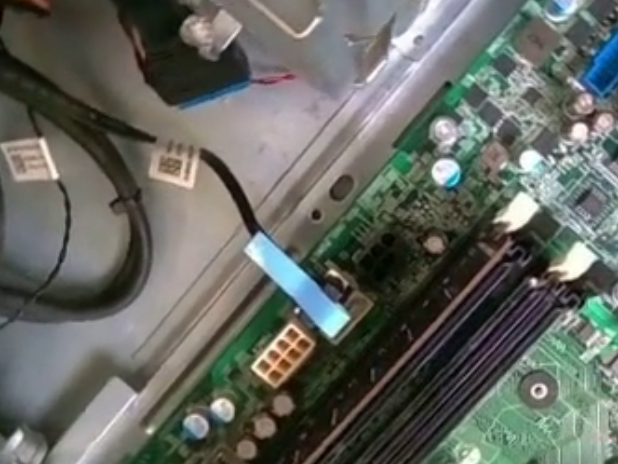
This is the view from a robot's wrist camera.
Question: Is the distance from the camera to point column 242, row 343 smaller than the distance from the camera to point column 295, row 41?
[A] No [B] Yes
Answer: A

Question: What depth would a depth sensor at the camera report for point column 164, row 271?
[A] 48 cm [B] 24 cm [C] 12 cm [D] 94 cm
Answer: B

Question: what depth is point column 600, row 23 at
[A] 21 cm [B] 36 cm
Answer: A

